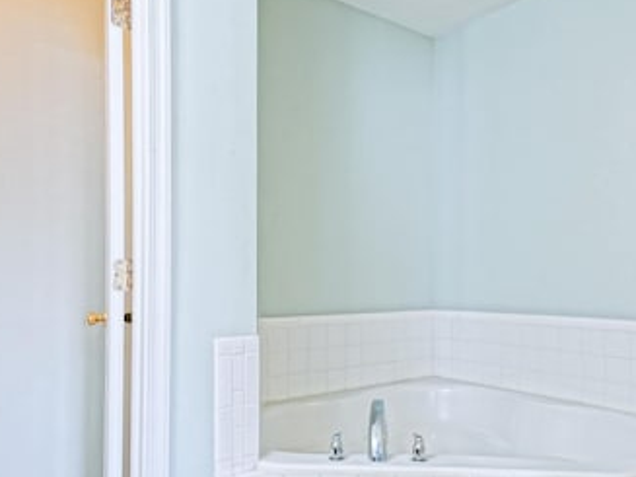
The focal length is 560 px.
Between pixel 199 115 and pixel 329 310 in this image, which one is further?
pixel 329 310

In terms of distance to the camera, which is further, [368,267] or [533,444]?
[368,267]

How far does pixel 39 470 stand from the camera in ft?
6.98

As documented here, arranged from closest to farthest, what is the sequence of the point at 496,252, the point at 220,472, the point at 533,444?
the point at 220,472 → the point at 533,444 → the point at 496,252

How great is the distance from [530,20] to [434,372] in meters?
1.70

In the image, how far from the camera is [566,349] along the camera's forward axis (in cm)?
223

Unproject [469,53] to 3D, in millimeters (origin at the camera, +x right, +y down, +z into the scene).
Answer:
(754, -901, 2766)

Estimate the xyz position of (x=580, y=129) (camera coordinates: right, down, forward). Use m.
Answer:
(1.10, -0.45, 2.27)

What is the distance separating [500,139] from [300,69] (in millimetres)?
969

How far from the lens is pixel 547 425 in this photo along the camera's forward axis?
2.16 m

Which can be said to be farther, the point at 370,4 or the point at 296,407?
the point at 370,4

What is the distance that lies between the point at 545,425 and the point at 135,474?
5.17ft

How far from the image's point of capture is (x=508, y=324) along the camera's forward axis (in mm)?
2471

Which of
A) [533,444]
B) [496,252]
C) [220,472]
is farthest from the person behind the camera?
[496,252]

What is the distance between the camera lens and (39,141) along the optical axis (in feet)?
7.28

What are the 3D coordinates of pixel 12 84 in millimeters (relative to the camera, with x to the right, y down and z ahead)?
(-1072, -538, 2172)

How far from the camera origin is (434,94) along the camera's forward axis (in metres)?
2.94

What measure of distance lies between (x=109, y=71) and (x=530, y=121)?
1.74 meters

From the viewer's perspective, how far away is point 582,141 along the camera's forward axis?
2.26m

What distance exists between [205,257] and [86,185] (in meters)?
0.99

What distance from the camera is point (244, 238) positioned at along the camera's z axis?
1.63m

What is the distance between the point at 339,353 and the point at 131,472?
3.86ft

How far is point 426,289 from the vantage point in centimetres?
283
